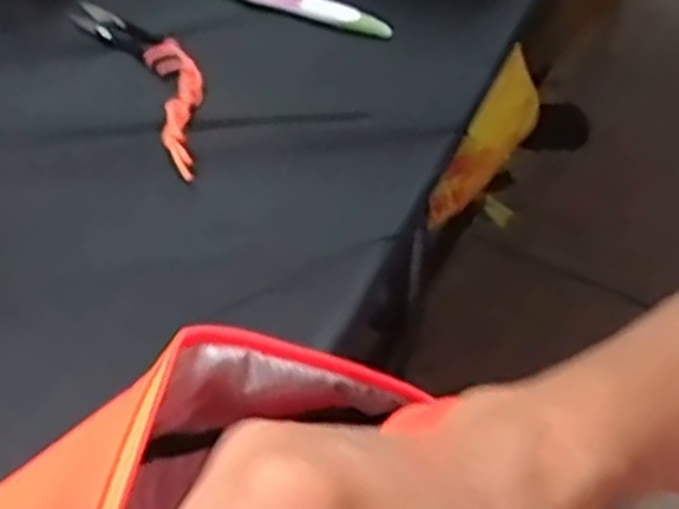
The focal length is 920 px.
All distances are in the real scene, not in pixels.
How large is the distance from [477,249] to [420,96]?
0.706 meters

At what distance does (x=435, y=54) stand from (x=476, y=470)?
0.446 metres

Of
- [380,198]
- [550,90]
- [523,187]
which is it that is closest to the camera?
[380,198]

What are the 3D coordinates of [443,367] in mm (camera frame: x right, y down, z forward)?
(155, 169, 1373)

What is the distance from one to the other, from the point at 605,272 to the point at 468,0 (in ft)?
2.687

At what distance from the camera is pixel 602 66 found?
1.520 m

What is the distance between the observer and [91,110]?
606 mm

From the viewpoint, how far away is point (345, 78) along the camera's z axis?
654 millimetres

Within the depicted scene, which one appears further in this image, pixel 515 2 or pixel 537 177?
pixel 537 177

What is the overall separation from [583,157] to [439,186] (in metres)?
0.453

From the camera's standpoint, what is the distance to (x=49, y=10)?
0.643 meters

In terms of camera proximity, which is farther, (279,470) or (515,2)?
(515,2)

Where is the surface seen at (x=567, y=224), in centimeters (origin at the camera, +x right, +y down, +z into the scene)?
(33.1, -4.3, 133.4)

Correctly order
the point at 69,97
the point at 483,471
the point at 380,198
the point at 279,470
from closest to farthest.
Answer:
1. the point at 279,470
2. the point at 483,471
3. the point at 380,198
4. the point at 69,97

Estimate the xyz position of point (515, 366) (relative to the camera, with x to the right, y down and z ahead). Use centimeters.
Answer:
(26.9, 17.1, 140.9)

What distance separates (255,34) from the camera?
65.5 cm

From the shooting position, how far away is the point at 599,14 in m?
1.372

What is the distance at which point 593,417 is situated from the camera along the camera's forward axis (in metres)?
0.253

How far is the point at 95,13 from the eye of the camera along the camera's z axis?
24.87 inches

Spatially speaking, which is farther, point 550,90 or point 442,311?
point 550,90

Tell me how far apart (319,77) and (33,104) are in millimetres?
201

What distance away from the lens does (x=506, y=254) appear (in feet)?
4.408

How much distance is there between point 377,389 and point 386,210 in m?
0.139
